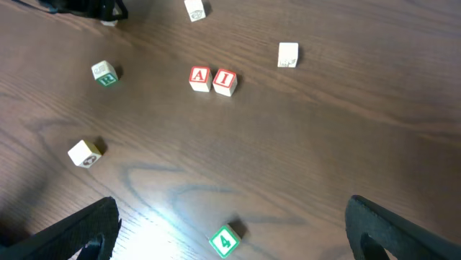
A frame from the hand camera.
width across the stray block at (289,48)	3 cm.
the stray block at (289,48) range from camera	38 cm.
